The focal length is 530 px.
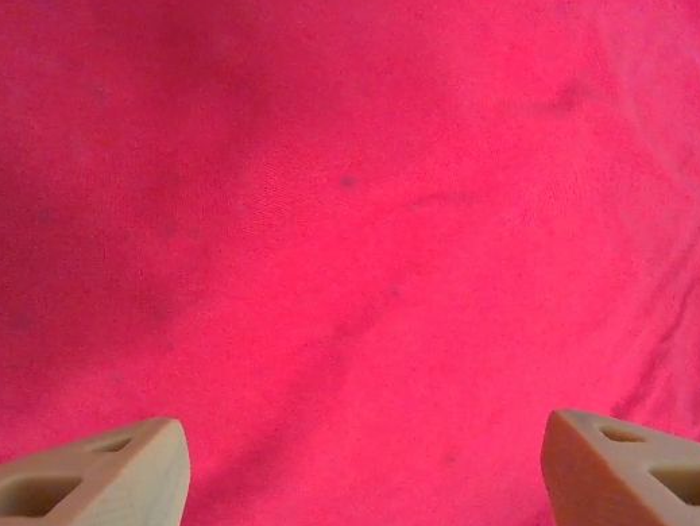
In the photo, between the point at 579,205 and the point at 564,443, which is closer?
the point at 564,443

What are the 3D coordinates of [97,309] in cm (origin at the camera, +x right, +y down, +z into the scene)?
(-5.5, 1.0, 11.5)

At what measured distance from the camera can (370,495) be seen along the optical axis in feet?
0.620

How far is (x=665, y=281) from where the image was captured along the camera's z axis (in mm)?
338

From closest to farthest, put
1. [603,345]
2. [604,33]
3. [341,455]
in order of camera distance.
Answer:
[341,455]
[604,33]
[603,345]

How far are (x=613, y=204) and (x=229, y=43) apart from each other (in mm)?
220

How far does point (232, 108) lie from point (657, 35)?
0.798 ft

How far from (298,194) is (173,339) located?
4.9cm

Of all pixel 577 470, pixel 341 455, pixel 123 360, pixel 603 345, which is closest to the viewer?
pixel 577 470

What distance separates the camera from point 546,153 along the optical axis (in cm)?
21.7

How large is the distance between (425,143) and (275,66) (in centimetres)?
5.9

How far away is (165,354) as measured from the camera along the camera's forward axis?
127mm

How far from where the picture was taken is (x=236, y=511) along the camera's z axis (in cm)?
15.1

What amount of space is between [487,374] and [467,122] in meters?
0.107

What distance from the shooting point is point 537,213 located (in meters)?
0.222

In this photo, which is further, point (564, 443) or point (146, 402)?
point (146, 402)

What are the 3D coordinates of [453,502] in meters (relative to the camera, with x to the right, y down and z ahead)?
(0.045, 0.103, 0.227)

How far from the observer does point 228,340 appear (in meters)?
0.138

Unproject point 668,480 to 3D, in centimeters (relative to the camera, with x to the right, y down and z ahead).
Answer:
(4.3, 3.0, 7.1)

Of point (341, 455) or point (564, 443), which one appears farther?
point (341, 455)

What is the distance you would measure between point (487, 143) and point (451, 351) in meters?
0.079

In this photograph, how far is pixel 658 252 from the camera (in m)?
0.323

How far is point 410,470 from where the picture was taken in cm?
20.2
